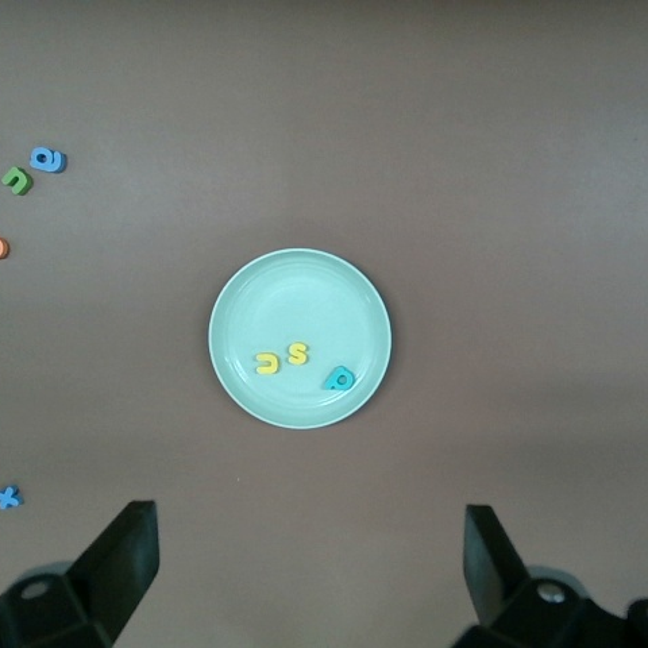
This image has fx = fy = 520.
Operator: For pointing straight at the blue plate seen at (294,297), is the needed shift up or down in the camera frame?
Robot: Move up in the image.
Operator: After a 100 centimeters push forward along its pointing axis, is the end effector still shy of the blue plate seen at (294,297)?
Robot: no
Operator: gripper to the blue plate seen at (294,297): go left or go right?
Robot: The answer is left.
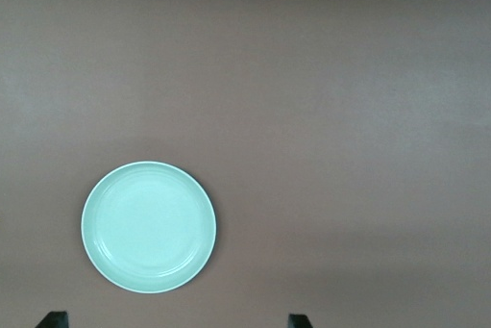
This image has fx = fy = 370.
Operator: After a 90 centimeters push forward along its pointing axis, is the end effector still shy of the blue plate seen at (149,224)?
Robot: no
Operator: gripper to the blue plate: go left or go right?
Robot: The answer is left.
